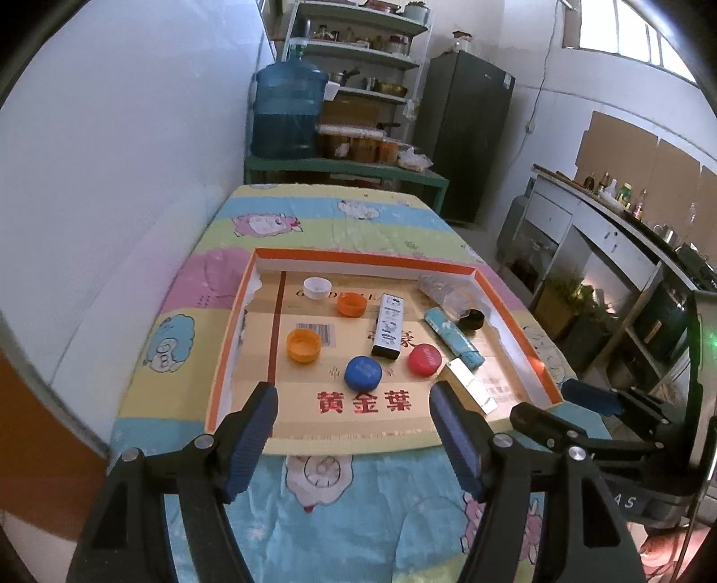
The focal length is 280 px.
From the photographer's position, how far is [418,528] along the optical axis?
5.50 inches

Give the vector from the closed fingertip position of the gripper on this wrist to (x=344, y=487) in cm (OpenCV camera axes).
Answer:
(-0.7, 8.3, 2.8)

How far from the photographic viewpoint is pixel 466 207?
2.112 m

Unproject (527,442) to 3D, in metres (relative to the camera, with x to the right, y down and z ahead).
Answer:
(0.159, 0.120, 0.196)

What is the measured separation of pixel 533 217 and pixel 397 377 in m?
1.473

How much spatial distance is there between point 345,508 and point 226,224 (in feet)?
1.478

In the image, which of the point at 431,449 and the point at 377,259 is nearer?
the point at 431,449

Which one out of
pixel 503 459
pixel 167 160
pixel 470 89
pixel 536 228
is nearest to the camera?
pixel 503 459

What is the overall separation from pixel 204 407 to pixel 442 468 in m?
0.187

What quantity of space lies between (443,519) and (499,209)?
2.439 m

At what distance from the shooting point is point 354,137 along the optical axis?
0.914 metres

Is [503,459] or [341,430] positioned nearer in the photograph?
[503,459]

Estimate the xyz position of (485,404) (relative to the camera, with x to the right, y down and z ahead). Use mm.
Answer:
(111, 79, 207)

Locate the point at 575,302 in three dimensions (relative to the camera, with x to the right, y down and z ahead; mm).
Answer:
(1092, -47, 1041)

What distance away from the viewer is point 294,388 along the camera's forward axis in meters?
0.210

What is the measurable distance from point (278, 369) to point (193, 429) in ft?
0.288

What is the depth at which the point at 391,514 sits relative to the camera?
0.147m

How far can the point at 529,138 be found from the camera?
1.535m

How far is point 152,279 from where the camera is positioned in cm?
24.3

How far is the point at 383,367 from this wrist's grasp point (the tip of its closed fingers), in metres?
0.115

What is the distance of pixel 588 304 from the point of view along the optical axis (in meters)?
1.028

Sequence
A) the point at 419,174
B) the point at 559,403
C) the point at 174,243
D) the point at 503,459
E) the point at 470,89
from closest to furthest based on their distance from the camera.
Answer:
the point at 503,459 → the point at 559,403 → the point at 174,243 → the point at 419,174 → the point at 470,89

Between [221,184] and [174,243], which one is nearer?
[174,243]

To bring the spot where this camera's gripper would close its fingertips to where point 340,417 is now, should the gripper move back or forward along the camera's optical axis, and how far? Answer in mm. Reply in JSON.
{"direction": "forward", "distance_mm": 69}

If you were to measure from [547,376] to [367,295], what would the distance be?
0.221 meters

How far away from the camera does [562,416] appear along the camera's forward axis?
0.730ft

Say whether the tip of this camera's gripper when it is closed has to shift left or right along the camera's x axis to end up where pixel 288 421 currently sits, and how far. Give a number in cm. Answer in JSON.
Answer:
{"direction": "left", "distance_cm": 4.9}
